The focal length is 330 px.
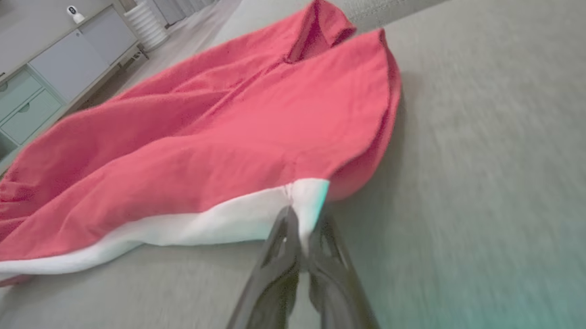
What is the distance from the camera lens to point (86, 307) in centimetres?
17.6

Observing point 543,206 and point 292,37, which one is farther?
point 292,37

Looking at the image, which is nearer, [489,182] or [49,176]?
[489,182]

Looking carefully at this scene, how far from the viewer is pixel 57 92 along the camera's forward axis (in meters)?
2.174

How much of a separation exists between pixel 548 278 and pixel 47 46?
2779mm

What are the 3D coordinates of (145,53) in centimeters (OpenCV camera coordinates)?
(-133.2, -99.9, 309.6)

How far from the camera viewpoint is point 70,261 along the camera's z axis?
197 millimetres

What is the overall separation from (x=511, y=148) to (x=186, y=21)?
3.969 meters

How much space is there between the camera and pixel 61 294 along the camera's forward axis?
0.197 m

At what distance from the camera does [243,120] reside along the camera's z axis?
207 mm

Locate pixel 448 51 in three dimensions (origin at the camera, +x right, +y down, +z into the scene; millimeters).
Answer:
(87, -63, 189)

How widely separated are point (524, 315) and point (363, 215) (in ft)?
0.199

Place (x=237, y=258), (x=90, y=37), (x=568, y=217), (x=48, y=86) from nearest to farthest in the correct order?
(x=568, y=217) < (x=237, y=258) < (x=48, y=86) < (x=90, y=37)

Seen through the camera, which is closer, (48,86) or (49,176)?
(49,176)

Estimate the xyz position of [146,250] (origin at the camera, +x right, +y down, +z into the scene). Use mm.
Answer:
(-83, 49, 186)

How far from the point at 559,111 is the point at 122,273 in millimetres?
218

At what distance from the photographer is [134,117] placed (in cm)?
25.7

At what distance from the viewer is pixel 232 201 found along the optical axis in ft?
0.439

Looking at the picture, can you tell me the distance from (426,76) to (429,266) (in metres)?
0.114

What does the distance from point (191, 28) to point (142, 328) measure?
11.170 feet

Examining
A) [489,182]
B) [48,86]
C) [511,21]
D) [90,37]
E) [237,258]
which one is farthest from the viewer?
[90,37]

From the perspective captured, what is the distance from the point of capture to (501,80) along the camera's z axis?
148mm

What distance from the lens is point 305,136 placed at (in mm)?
155
